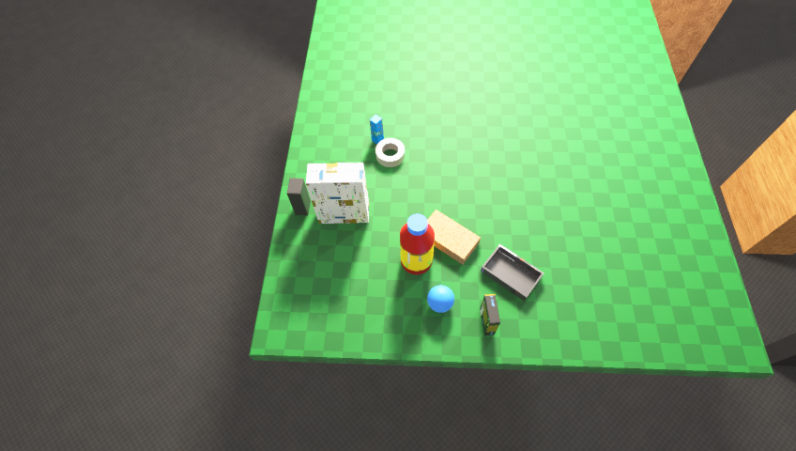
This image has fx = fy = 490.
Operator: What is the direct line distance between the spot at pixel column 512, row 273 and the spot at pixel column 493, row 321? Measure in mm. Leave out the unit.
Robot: 128
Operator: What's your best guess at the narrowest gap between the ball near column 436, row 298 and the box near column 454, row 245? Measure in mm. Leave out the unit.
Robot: 59
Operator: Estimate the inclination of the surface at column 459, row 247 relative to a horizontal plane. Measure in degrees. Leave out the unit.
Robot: 0
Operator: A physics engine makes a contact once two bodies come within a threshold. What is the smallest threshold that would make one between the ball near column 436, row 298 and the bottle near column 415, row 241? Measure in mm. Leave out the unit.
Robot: 38
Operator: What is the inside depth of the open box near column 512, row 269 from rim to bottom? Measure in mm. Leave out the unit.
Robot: 15
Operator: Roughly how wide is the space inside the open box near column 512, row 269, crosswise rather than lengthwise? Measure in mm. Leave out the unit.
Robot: 48
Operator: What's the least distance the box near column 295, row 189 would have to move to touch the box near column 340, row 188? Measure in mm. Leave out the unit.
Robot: 20
